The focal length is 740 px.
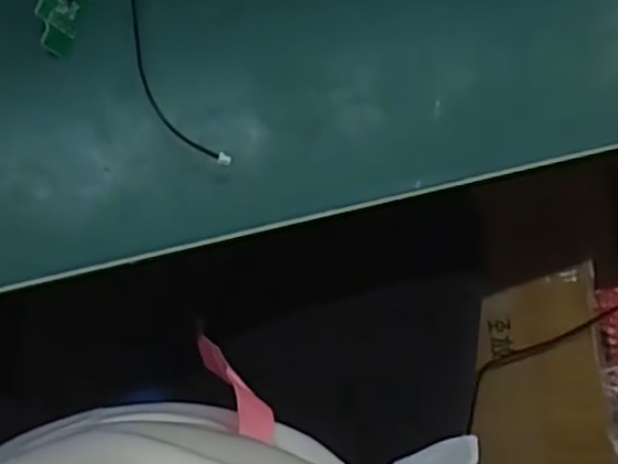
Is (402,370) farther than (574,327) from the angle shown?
No

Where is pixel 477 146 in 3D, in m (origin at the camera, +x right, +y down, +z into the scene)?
(0.080, -0.040, 0.373)

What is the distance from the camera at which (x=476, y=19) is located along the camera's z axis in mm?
376

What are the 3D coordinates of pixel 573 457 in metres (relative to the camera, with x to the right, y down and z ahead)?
(0.226, 0.196, 0.658)

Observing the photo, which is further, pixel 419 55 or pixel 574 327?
pixel 574 327

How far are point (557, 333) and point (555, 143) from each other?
1.057 feet

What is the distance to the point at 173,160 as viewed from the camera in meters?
0.347

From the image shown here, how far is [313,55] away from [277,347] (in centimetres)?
25.5

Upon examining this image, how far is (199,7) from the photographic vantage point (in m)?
0.357

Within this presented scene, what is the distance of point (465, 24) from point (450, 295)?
265 mm

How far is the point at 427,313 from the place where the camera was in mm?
583

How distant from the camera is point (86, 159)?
0.341m

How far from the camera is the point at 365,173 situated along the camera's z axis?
0.357m

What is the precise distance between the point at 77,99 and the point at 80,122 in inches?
0.44

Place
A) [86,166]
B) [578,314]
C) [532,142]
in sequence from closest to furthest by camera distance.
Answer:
[86,166] → [532,142] → [578,314]

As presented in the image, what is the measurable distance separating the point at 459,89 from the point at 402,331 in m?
0.245

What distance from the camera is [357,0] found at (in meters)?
0.365

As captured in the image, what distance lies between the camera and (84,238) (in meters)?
0.336

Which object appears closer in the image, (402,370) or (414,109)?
(414,109)

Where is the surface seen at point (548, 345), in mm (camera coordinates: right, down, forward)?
(205, 100, 667)

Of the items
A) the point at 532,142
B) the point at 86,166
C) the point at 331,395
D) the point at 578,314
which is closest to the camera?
the point at 86,166

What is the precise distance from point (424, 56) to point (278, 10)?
2.88 inches

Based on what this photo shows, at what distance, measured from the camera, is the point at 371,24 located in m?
0.366
